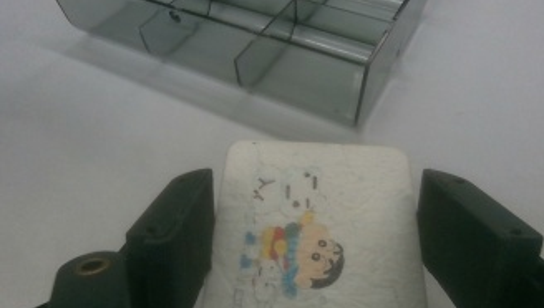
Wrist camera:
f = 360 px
Question: What is the distance between the camera and the spot at x=294, y=5? Round it.
Answer: approx. 20 cm

Question: Is the spot at x=383, y=173 nearer to the camera than the spot at x=271, y=133, or the other way round?
Answer: the spot at x=383, y=173

Question: Q: distance between the spot at x=120, y=7 and the spot at x=254, y=285? Round it.
Answer: approx. 16 cm

Question: How far does the camera sit from the spot at x=254, y=285? Round it.
Answer: approx. 8 cm

Question: how much deeper in the frame is the spot at x=380, y=128 than the spot at x=369, y=73
Round it.
Answer: approx. 4 cm

Question: Could you work out the distance between the spot at x=294, y=5 and the spot at x=380, y=128? Round it.
Answer: approx. 8 cm

Question: depth from camera for the spot at x=120, y=7
Round it.
Answer: approx. 18 cm

Question: For the log: distance between the spot at x=369, y=73 and the spot at x=271, y=133? Round it.
Answer: approx. 6 cm

